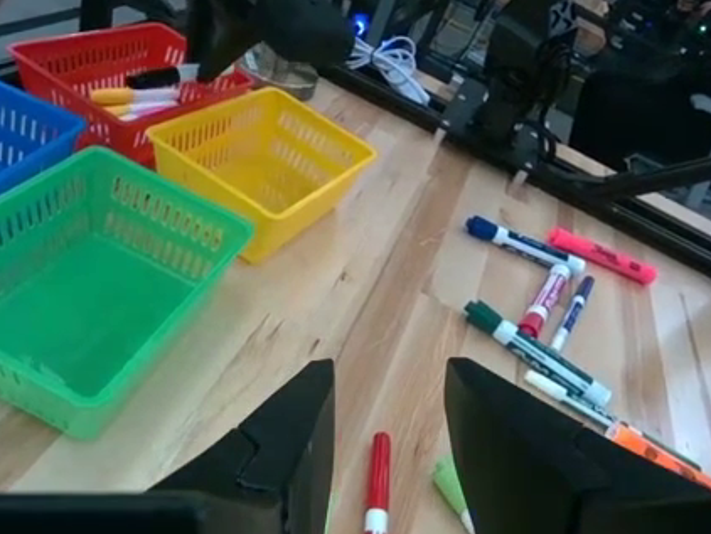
Question: Report fingertip-to-red marker @ x=376, y=506 range.
Answer: Approximately 19.2 centimetres

